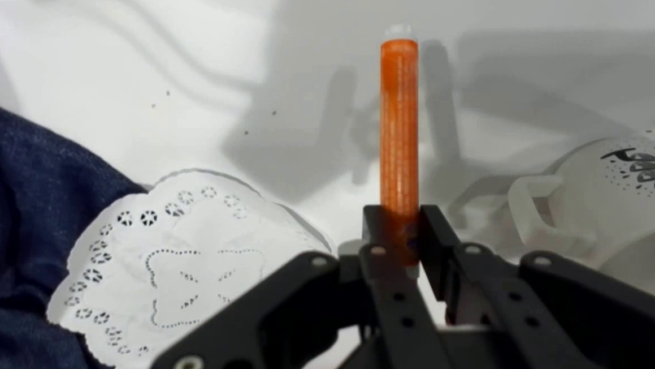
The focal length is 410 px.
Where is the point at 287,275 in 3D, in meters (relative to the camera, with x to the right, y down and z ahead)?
(-0.011, 0.025, 0.113)

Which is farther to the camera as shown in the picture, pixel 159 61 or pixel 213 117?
pixel 213 117

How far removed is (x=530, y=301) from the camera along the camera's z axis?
9.6 cm

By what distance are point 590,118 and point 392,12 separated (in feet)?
0.463

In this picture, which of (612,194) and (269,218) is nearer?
(612,194)

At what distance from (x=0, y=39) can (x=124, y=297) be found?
21.6cm

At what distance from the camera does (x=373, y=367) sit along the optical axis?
0.275 feet

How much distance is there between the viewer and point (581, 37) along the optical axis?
0.755 ft

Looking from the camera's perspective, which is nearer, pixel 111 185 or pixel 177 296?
pixel 111 185

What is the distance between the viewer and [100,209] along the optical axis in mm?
327

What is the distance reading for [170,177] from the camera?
0.315 m

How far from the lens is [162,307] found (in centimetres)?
38.0

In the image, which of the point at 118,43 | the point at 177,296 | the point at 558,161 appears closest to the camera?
the point at 118,43

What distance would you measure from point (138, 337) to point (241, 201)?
185 millimetres

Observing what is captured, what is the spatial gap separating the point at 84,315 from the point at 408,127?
33.1 centimetres

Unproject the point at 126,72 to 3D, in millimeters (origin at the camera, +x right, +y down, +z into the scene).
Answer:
(-128, -71, 266)

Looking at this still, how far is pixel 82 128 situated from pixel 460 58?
0.852ft

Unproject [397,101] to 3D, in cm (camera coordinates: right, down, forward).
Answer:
(2.9, -3.5, 17.4)

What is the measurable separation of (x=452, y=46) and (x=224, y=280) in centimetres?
27.2

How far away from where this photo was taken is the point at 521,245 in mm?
326

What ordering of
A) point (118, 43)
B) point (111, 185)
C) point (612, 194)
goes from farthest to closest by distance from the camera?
point (111, 185) → point (118, 43) → point (612, 194)

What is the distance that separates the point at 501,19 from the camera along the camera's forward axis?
0.228 metres

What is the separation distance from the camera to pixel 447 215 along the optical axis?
315 mm
